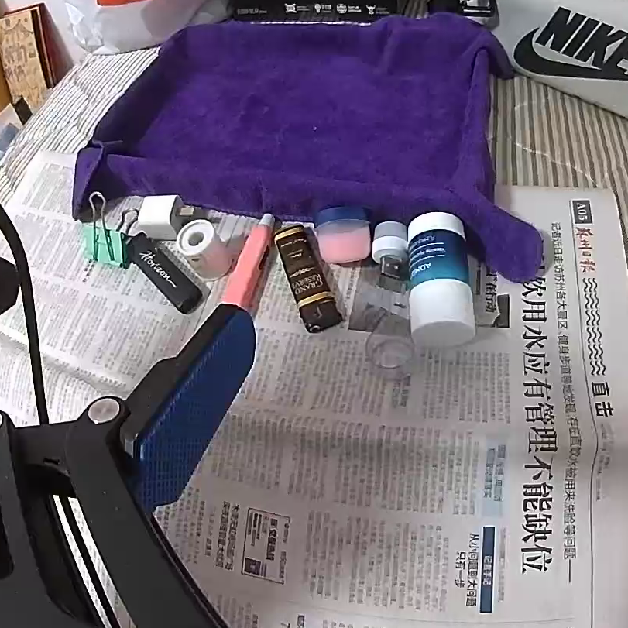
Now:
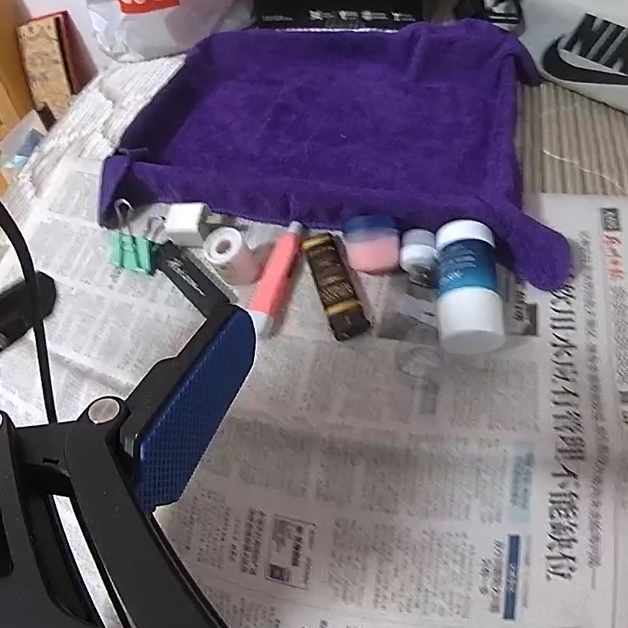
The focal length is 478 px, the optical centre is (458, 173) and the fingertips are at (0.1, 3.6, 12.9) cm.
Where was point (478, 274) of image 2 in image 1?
[449, 265]
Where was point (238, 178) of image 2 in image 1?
[211, 170]
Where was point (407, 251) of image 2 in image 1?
[378, 242]
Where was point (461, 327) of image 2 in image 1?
[432, 318]
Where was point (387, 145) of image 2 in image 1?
[359, 138]
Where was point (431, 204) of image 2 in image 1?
[403, 196]
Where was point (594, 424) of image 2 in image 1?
[566, 416]
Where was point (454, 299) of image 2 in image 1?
[425, 291]
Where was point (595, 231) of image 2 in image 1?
[566, 223]
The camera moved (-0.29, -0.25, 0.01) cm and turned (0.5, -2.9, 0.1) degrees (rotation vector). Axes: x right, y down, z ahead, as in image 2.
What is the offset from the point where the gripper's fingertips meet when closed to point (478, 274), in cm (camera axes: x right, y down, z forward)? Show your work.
Same point in image 1: (449, 265)
Lens distortion: small
Corrected for the turn = (449, 265) rotated by (-0.5, 2.9, -0.1) degrees = (473, 269)
Disparity in x = 473 − 478 = -5 px, too small to triangulate
Depth ≈ 26.6 cm
Right of the camera = (x − centre x) × depth / focal length = (478 − 458) × 26.6 / 478 = 1.1 cm
Down from the camera = (y − centre y) × depth / focal length = (274 − 173) × 26.6 / 478 = 5.6 cm
From the fingertips = (right, down, depth) − fingertips = (1.1, 5.6, 26.6) − (0.1, 3.6, 12.9) = (1.0, 2.0, 13.7) cm
Is that point where the fingertips would close? no
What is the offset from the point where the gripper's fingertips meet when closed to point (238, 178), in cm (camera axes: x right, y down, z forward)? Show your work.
Same point in image 1: (211, 170)
Lens distortion: too large to triangulate
Depth ≈ 31.2 cm
Right of the camera ≈ -15.5 cm
Down from the camera ≈ 0.4 cm
From the fingertips = (right, down, depth) − fingertips = (-15.5, 0.4, 31.2) − (0.1, 3.6, 12.9) = (-15.6, -3.2, 18.3) cm
Is that point where the fingertips would close? no
